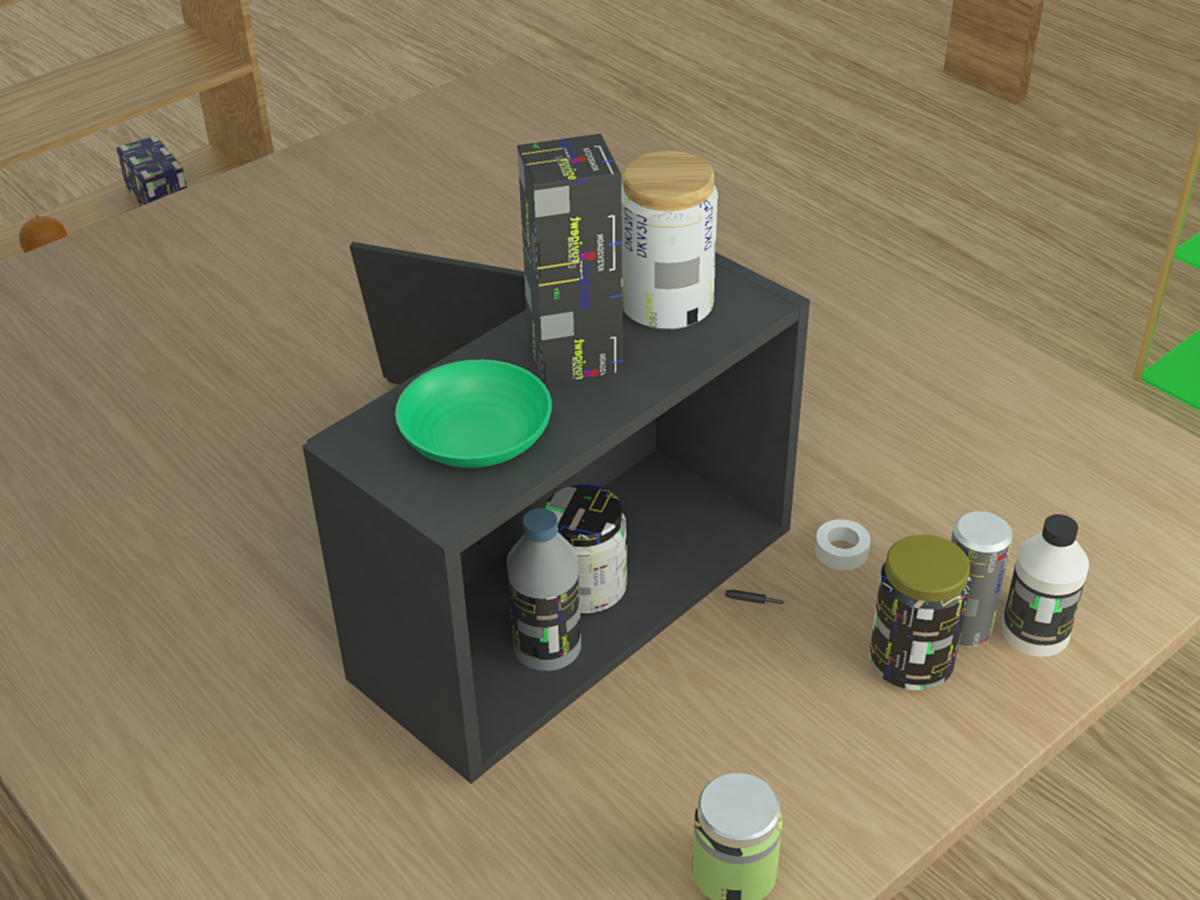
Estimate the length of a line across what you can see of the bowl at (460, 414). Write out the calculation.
Physical span: about 12.4 cm
Edges: (396, 414), (549, 414)
Span in pixels = 549 - 396 = 153 px
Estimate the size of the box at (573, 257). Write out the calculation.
Physical span: about 20.6 cm
Edges: (567, 138), (581, 377)
Span in pixels = sqrt((581 - 567)^2 + (377 - 138)^2) = 239 px
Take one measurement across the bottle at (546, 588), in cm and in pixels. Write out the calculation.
Physical span: about 6.3 cm
Edges: (509, 591), (578, 587)
Span in pixels = sqrt((578 - 509)^2 + (591 - 587)^2) = 69 px
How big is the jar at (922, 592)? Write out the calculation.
Physical span: about 14.7 cm
Edges: (909, 689), (931, 535)
Span in pixels = sqrt((931 - 909)^2 + (689 - 535)^2) = 156 px
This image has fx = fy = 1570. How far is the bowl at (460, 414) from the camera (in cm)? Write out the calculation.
Distance from the camera = focal length * physical span / span in pixels = 1570 * 12.4 / 153 = 127.2 cm
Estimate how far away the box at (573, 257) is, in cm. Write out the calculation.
Distance from the camera = focal length * physical span / span in pixels = 1570 * 20.6 / 239 = 135.3 cm
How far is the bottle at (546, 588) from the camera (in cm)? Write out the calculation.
Distance from the camera = focal length * physical span / span in pixels = 1570 * 6.3 / 69 = 143.3 cm
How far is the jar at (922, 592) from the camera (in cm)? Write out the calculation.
Distance from the camera = focal length * physical span / span in pixels = 1570 * 14.7 / 156 = 147.9 cm
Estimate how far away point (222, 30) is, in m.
2.449
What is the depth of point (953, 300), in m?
3.084
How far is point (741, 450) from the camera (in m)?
1.584
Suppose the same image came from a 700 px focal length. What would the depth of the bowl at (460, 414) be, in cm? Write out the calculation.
Distance from the camera = focal length * physical span / span in pixels = 700 * 12.4 / 153 = 56.7 cm
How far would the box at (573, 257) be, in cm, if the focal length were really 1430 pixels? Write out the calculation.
Distance from the camera = focal length * physical span / span in pixels = 1430 * 20.6 / 239 = 123.3 cm
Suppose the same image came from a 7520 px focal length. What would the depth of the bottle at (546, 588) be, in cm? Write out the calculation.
Distance from the camera = focal length * physical span / span in pixels = 7520 * 6.3 / 69 = 686.6 cm
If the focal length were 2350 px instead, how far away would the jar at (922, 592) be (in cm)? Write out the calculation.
Distance from the camera = focal length * physical span / span in pixels = 2350 * 14.7 / 156 = 221.4 cm
